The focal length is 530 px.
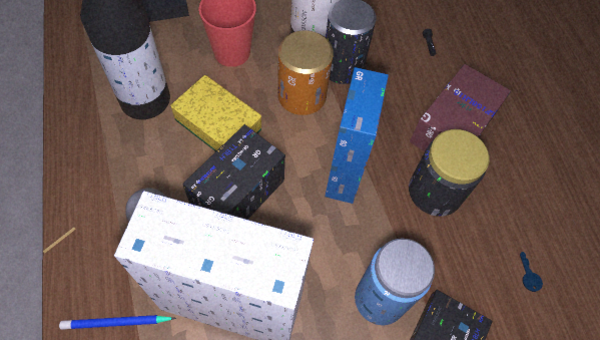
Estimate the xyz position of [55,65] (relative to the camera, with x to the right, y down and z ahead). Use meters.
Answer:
(-0.383, -0.163, 0.809)

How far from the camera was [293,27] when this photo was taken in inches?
31.63

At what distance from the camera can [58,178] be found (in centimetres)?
72.4

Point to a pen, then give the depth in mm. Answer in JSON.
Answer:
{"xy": [113, 322], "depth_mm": 633}

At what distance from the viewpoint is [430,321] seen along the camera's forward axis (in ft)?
2.080

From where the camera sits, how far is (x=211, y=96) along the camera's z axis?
748 millimetres

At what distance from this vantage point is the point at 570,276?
69.8cm

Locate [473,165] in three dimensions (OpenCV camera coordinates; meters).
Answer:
(0.204, -0.005, 0.632)

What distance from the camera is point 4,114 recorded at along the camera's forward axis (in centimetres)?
152.6

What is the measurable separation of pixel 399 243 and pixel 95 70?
1.785 feet

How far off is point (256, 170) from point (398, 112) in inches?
10.27

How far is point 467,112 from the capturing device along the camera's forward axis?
727 millimetres

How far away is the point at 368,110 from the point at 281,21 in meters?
0.361

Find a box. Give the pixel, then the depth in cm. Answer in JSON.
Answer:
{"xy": [448, 339], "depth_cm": 62.6}

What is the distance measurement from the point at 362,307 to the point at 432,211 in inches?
6.53

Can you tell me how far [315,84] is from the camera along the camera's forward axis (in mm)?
719
